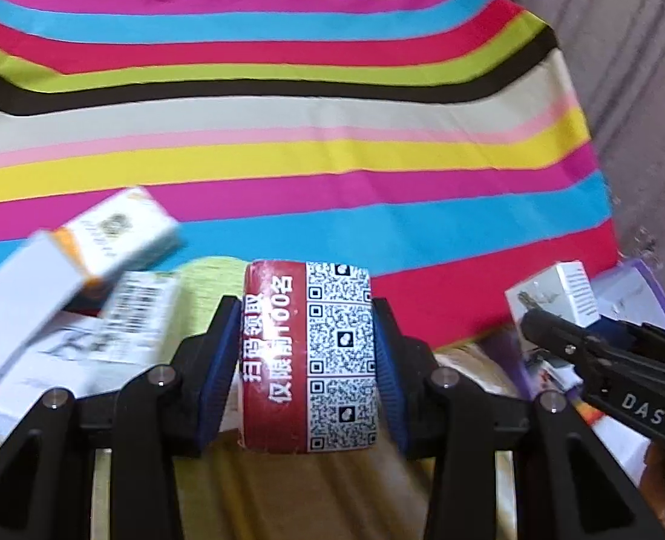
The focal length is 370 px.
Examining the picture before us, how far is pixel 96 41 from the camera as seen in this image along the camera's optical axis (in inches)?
13.66

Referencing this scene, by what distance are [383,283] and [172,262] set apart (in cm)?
14.7

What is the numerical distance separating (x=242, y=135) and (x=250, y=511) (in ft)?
0.982

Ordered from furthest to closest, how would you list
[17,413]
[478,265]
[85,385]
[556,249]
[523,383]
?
[556,249], [478,265], [523,383], [85,385], [17,413]

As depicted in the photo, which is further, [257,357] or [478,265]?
[478,265]

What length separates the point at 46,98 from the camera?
285mm

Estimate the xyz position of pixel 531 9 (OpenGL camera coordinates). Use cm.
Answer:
(40.5, 47.8, -51.4)

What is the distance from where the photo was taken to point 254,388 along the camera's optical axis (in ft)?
0.320

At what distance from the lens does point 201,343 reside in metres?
0.094

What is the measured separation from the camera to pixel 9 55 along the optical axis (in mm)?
247

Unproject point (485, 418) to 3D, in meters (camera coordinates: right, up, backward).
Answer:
(0.032, -0.032, -0.069)

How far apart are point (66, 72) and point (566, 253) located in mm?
611

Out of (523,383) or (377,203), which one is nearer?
(523,383)

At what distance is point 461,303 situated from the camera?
0.274 metres

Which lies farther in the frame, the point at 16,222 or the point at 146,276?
the point at 16,222

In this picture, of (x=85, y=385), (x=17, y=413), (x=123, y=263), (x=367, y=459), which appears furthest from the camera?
(x=123, y=263)

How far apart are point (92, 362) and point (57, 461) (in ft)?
0.288

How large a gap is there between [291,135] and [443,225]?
0.537 feet

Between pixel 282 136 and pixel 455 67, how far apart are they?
13.17 inches

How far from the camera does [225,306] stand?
4.26 inches

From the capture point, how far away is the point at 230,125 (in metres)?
0.323

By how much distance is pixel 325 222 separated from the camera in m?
0.284

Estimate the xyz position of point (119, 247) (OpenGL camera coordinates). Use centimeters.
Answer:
(-12.6, 1.0, -19.5)
